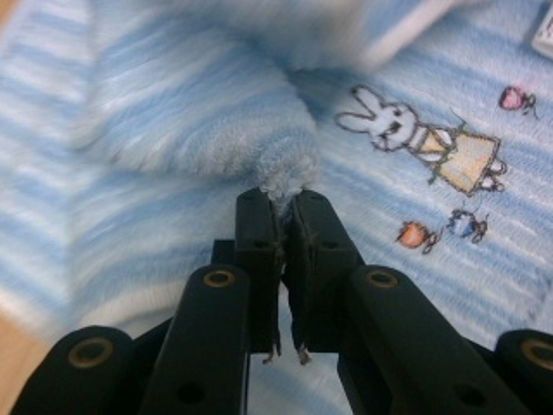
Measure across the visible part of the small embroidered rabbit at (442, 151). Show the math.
Physical size ~ 6.3 cm
Endpoints: (341, 113), (501, 173)
Size in pixels = sqrt((501 - 341)**2 + (173 - 113)**2) = 171 px
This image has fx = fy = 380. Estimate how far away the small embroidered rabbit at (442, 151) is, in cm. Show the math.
Distance from the camera = focal length * physical size / size in pixels = 380 * 6.3 / 171 = 14.0 cm
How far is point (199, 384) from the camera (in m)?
0.050
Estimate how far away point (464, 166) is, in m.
0.140
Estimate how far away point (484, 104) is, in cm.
14.3
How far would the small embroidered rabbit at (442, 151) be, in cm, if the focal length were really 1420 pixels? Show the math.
Distance from the camera = focal length * physical size / size in pixels = 1420 * 6.3 / 171 = 52.3 cm
